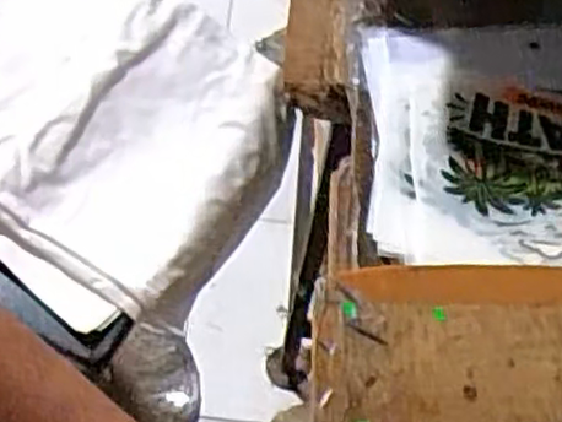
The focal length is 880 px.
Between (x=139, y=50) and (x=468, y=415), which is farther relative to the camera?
(x=139, y=50)

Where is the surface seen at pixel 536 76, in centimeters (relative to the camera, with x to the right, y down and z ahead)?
(23.1, -12.3, 82.2)

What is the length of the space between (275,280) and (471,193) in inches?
35.43

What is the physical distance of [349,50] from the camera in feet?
2.803

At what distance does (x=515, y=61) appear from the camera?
32.60 inches

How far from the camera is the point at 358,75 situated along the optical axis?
0.831 m

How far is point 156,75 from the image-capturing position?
33.90 inches

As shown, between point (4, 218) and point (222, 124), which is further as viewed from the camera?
point (222, 124)

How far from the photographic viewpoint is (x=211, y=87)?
87.6 cm

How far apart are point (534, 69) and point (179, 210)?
0.350 metres

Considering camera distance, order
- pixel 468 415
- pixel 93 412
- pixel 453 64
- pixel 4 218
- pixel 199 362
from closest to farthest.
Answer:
pixel 93 412 < pixel 468 415 < pixel 4 218 < pixel 453 64 < pixel 199 362

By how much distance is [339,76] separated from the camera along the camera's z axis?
0.858m

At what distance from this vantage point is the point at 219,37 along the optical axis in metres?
0.899

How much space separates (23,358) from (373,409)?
19.7cm

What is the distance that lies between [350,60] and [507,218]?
0.226 m

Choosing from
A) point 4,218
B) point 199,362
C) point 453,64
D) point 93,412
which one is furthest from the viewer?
point 199,362

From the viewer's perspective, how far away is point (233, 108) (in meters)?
0.874

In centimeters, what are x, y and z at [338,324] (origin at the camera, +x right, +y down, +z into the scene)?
(3.3, 6.6, 51.7)

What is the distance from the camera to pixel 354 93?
82.5cm

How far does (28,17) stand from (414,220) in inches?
16.64

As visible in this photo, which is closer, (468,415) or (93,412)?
(93,412)

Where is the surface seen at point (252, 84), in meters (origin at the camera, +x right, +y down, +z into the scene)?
(-0.030, -0.129, 0.891)

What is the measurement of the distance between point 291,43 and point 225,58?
0.243ft
